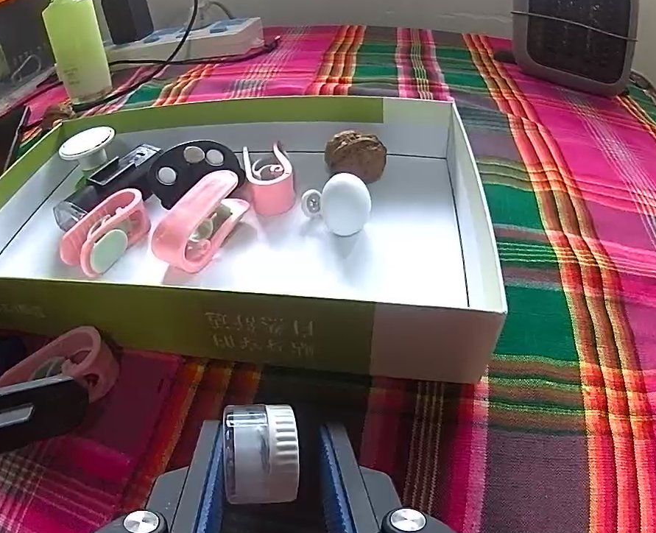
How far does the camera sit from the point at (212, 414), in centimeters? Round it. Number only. 14
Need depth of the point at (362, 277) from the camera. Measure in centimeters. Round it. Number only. 18
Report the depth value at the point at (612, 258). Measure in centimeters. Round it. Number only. 18
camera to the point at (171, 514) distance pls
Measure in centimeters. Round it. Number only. 7
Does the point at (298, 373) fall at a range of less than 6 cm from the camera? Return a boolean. false
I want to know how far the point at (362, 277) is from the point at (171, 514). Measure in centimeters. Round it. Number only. 12
